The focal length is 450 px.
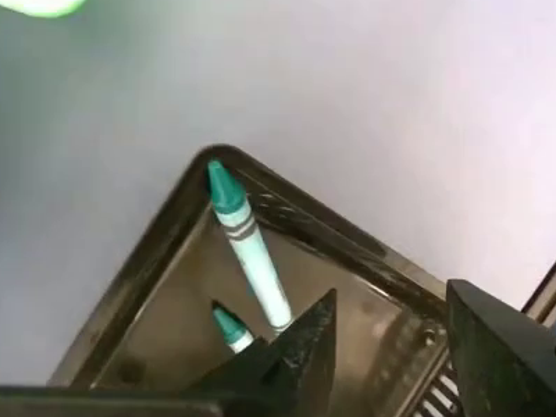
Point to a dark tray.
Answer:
(184, 266)

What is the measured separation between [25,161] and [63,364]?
7.0 cm

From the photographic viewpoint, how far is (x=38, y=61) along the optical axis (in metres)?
0.145

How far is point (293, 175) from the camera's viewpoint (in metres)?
0.169

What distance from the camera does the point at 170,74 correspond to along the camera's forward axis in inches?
6.02

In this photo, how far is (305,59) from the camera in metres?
0.161

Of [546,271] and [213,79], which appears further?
[546,271]

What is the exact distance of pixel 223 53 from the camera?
155mm

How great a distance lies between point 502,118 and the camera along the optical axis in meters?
0.184

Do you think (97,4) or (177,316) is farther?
(177,316)

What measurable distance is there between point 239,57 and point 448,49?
0.082 meters

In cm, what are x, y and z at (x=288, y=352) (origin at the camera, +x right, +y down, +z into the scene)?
(0.2, 2.1, 6.7)

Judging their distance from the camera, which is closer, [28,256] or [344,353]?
[28,256]

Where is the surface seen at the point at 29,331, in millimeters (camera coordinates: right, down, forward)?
(-82, 41, 161)

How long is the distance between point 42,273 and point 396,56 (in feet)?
0.477

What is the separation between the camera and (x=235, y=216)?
4.55 inches

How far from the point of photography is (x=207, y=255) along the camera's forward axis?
0.167 meters

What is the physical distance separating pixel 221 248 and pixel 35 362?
7.3 centimetres
